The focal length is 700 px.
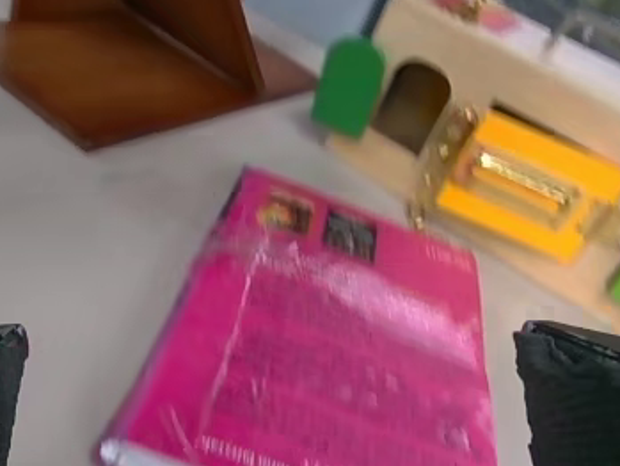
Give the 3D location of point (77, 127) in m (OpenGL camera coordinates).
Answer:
(-0.134, 0.061, -0.397)

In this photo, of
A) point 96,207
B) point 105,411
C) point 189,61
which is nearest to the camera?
point 105,411

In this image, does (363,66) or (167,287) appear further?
(363,66)

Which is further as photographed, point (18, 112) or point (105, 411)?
point (18, 112)

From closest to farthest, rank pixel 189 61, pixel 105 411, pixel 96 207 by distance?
pixel 105 411
pixel 96 207
pixel 189 61

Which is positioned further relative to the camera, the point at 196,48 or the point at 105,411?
the point at 196,48

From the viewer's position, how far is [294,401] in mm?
272

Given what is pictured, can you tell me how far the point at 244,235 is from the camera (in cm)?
34.3

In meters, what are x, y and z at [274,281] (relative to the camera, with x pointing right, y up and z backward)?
(-0.017, -0.022, -0.323)

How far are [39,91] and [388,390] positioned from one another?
272 millimetres

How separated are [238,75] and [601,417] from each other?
454 millimetres

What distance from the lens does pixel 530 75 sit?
1.439 feet

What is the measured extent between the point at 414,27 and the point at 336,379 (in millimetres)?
259

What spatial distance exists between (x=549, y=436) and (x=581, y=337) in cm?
1.4

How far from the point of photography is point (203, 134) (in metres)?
0.47

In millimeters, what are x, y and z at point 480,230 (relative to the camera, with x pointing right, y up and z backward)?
(106, 1, -466)

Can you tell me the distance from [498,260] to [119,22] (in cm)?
32.3

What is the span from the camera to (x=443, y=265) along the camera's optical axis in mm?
390

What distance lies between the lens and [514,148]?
1.423 feet

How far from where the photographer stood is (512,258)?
468 mm

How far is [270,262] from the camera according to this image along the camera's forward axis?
33.3cm

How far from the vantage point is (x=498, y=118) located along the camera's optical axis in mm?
433

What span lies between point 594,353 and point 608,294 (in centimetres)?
39.4
